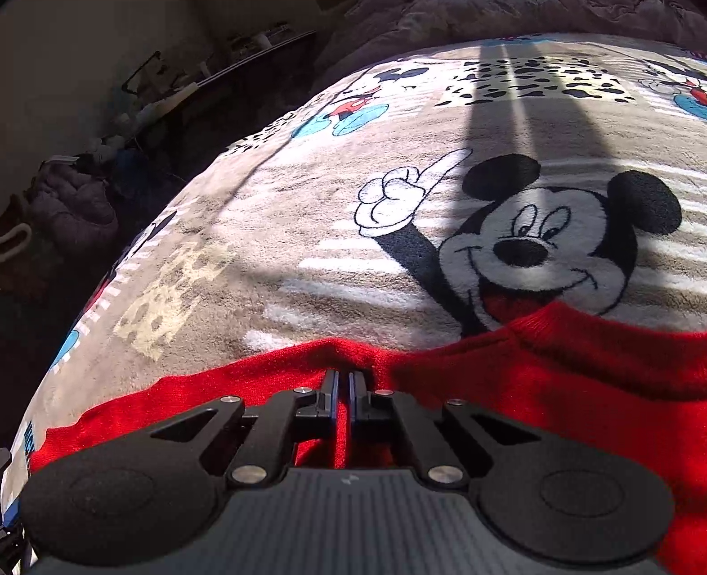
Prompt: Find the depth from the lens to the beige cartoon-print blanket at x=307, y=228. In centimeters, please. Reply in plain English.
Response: It's about 27.0 cm away.

